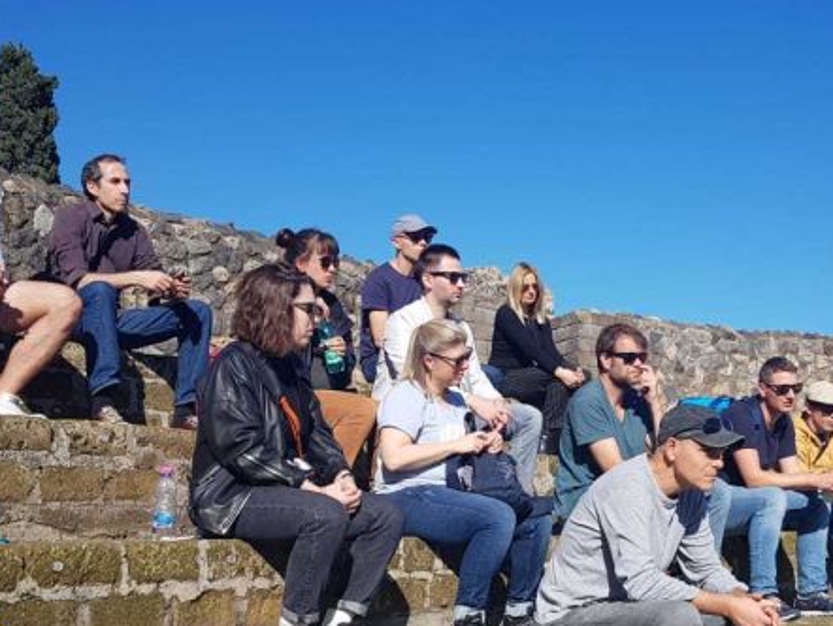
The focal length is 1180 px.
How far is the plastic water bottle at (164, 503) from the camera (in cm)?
489.8
